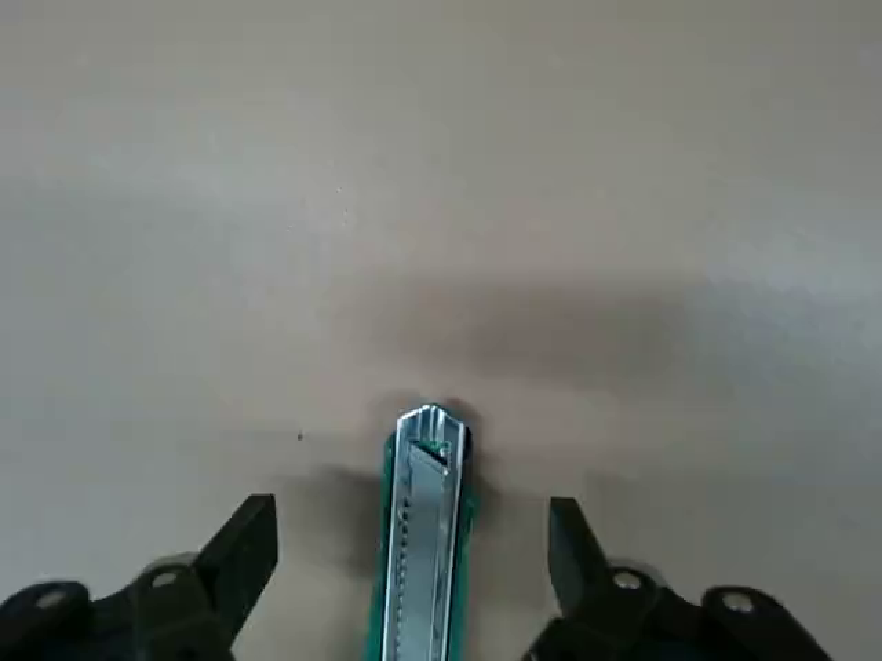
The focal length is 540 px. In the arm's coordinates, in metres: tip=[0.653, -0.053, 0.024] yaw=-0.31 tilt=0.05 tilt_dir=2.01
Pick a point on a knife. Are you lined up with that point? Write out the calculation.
Knife: at (430, 530)
Going straight down, the gripper lands at: (418, 499)
Offset right in the image ≈ 0.003 m
Offset up in the image ≈ -0.010 m
Image right, in the arm's axes = (cos(yaw), sin(yaw)) = (cos(-0.31), sin(-0.31)) = (0.952, -0.305)
Image up, in the arm's axes = (-sin(yaw), cos(yaw)) = (0.305, 0.952)
Move = offset right · image right + offset up · image up = 0.003 · (0.952, -0.305) + (-0.010) · (0.305, 0.952) = (0.000, -0.010) m
New position = tip + move = (0.653, -0.053) + (0.000, -0.010) = (0.653, -0.063) m
Length of the move = √(0.000² + (-0.010)²) = 0.010 m
Lined up (within 0.02 m)? 0.010 < 0.02, so yes
